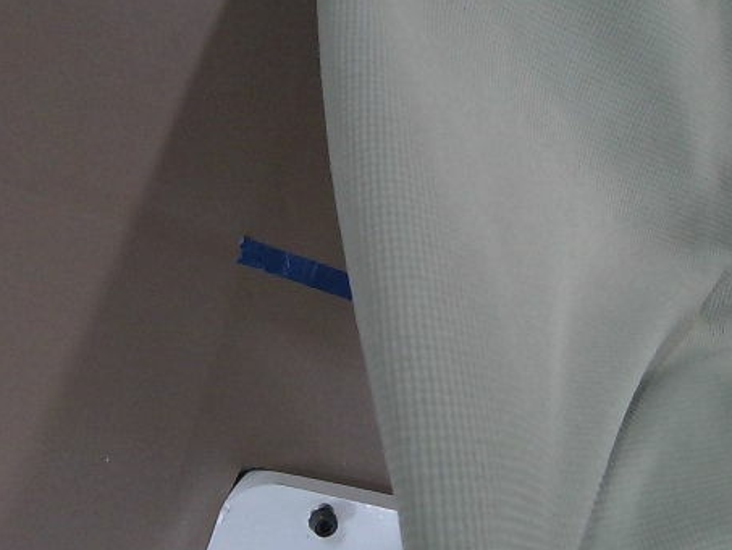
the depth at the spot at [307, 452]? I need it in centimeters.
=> roughly 30.8 centimeters
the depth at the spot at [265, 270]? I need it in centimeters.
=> roughly 28.8 centimeters
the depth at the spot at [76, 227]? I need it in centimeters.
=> roughly 27.2 centimeters
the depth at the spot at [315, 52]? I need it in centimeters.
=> roughly 28.0 centimeters
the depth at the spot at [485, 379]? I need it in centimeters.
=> roughly 16.9 centimeters
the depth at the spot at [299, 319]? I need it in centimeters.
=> roughly 29.5 centimeters
